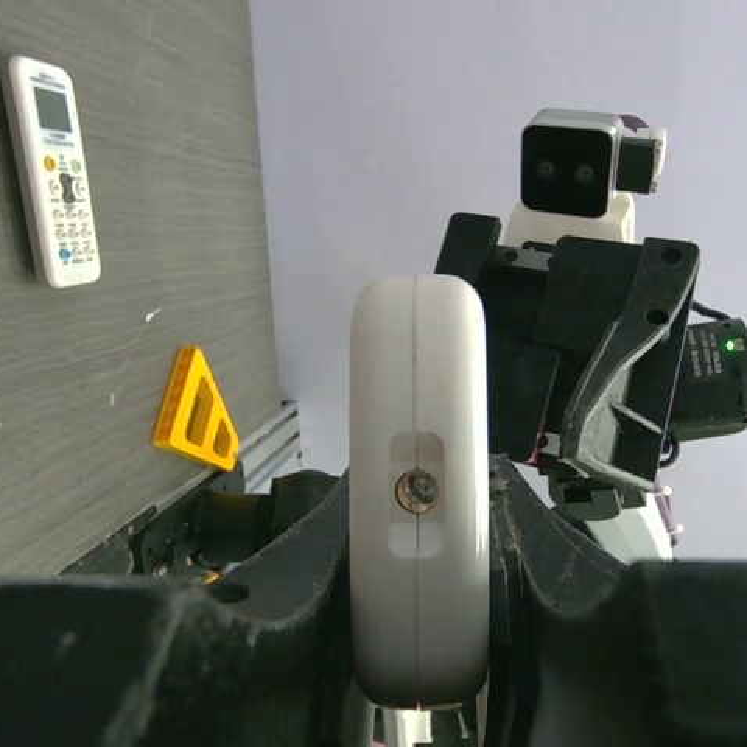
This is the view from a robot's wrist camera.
Before I go further, how long is the white remote at (35, 81)? Tell me briefly. Best guess, 5.2 in.
how far away is the white remote at (35, 81) from the camera in this shot
Tell me briefly. About 15.2 in.
